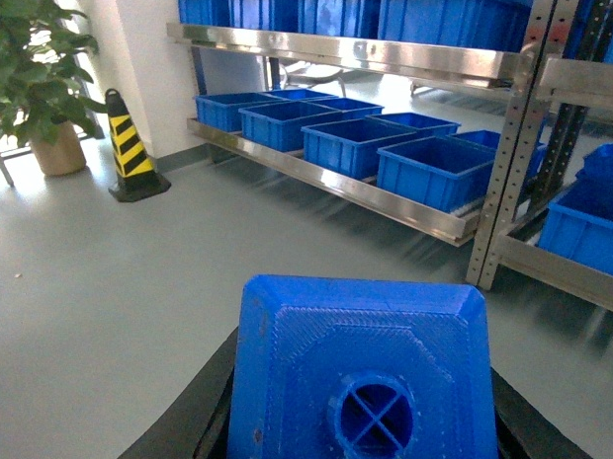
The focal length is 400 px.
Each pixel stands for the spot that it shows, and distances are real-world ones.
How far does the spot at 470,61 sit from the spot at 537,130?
12.1 inches.

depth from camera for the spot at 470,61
46.1 inches.

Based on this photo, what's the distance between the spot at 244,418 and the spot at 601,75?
49.0 inches.

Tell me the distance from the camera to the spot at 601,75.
38.4 inches.

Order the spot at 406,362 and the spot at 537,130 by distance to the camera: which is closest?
The spot at 406,362.

